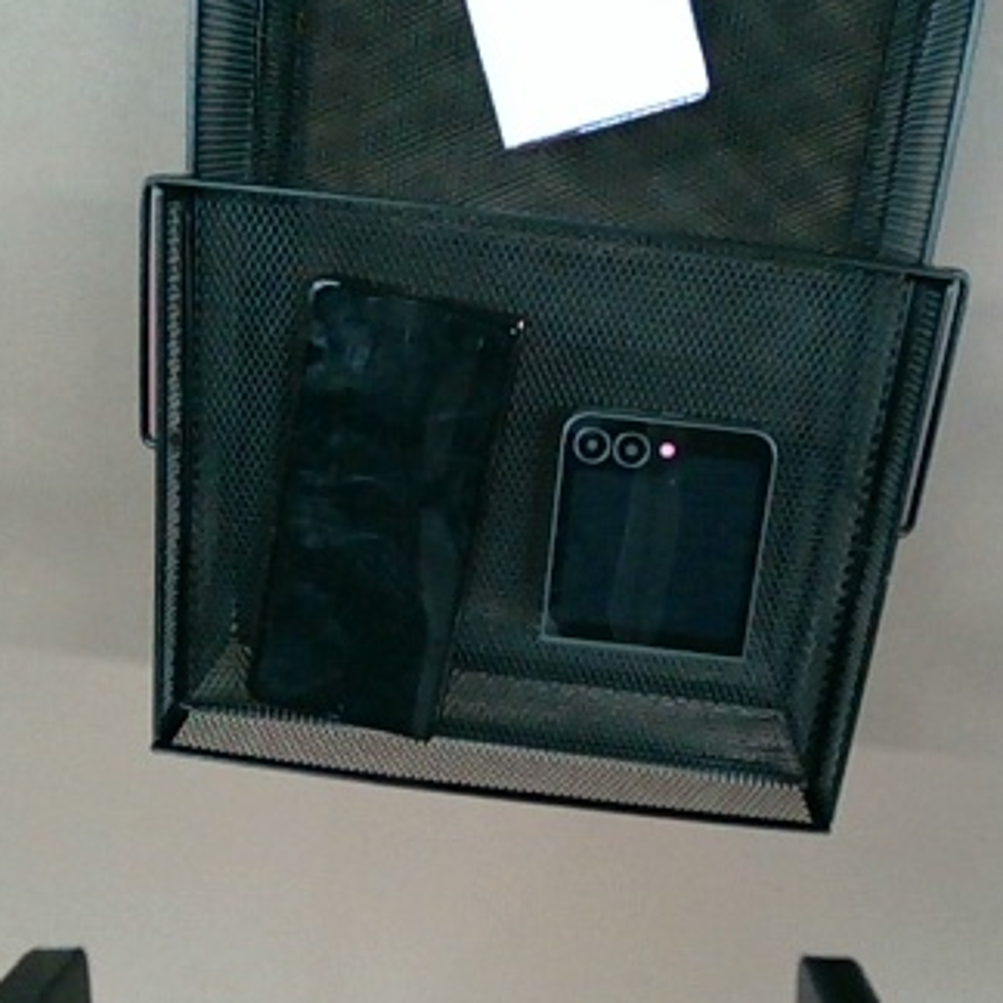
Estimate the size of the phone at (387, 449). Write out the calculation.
Real size ≈ 15.4 cm
Endpoints: (334, 717), (418, 298)
Size in the image = √((418 - 334)² + (717 - 298)²) = 427 px
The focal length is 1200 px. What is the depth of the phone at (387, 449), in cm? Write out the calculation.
Distance from the camera = focal length × real size / size in the image = 1200 × 15.4 / 427 = 43.3 cm
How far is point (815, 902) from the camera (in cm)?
61.4
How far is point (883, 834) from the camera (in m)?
0.600
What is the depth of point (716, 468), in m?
0.397
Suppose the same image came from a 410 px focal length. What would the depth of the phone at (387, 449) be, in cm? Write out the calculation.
Distance from the camera = focal length × real size / size in the image = 410 × 15.4 / 427 = 14.8 cm
